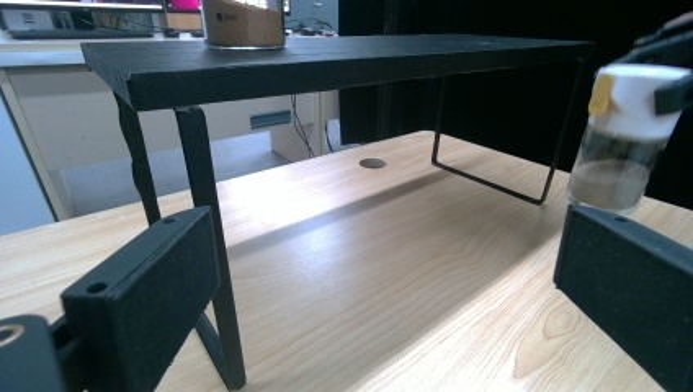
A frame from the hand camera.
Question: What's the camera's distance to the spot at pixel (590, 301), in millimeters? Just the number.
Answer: 84

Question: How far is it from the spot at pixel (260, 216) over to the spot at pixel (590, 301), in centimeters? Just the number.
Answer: 43.1

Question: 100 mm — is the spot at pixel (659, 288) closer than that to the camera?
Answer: yes

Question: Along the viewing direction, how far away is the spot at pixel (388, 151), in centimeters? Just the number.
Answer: 73.9

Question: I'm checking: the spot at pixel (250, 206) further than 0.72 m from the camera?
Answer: no

